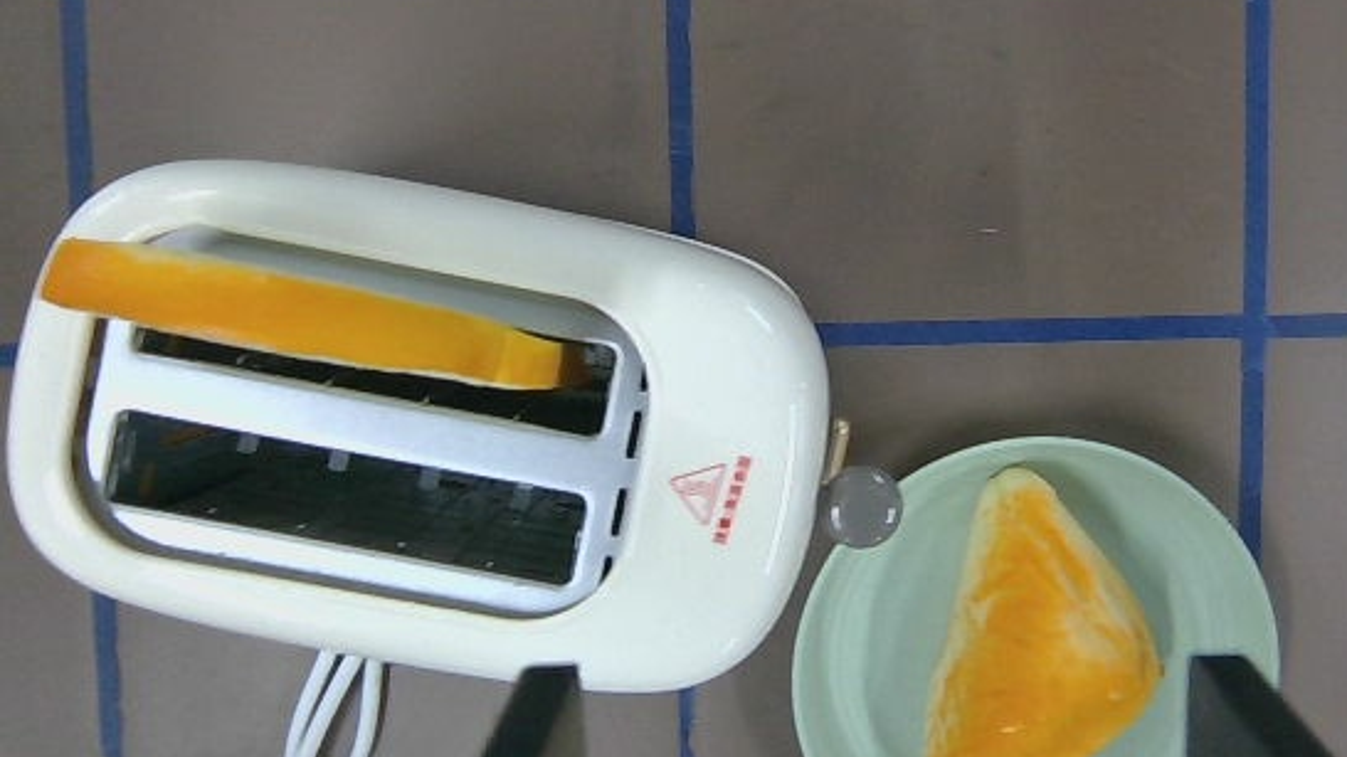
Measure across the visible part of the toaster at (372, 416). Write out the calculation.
Actual size ~ 22.2 cm
Edge pixels: (17, 350), (815, 500)
Size in pixels = sqrt((815 - 17)**2 + (500 - 350)**2) = 812 px
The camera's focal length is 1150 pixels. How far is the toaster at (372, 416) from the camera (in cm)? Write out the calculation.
Depth = focal length * actual size / size in pixels = 1150 * 22.2 / 812 = 31.4 cm
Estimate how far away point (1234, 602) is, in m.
0.474
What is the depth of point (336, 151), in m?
0.468
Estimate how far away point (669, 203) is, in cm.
47.2
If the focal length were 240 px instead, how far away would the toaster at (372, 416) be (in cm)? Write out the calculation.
Depth = focal length * actual size / size in pixels = 240 * 22.2 / 812 = 6.6 cm
